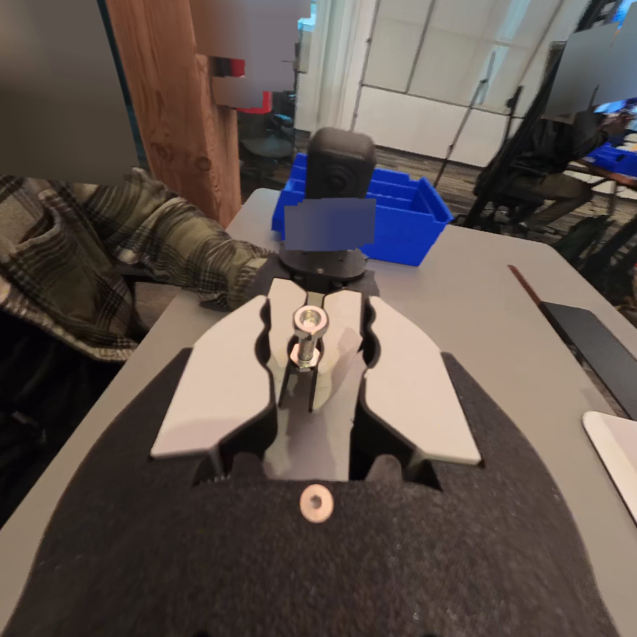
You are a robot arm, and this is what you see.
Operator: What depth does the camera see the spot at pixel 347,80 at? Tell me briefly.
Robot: Maybe 372.1 cm.
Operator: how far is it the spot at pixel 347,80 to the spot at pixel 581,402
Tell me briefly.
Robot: Estimated: 481.2 cm.
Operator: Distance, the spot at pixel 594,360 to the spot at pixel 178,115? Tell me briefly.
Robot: About 90.2 cm apart.
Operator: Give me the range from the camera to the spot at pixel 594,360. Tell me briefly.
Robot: The spot at pixel 594,360 sits about 40.0 cm away.
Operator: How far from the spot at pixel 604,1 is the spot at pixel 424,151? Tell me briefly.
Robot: My estimate is 409.4 cm.
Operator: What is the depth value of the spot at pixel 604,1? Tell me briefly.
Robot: Roughly 75.2 cm from the viewpoint.
